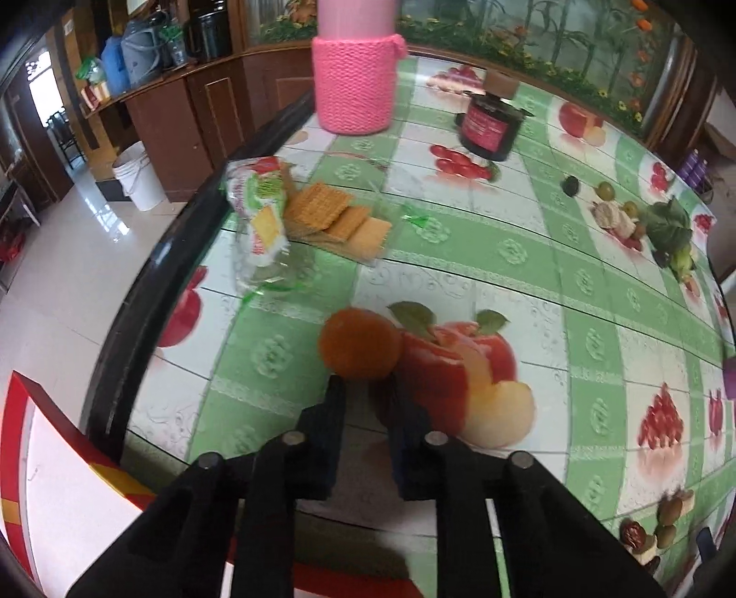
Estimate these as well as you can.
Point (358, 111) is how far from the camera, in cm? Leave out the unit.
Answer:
20.8
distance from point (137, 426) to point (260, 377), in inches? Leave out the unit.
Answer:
3.2
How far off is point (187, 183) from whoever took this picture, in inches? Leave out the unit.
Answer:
44.3
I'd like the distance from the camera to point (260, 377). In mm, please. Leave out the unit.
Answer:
127
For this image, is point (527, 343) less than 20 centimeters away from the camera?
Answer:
Yes.
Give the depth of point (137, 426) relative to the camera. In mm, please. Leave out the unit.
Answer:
106
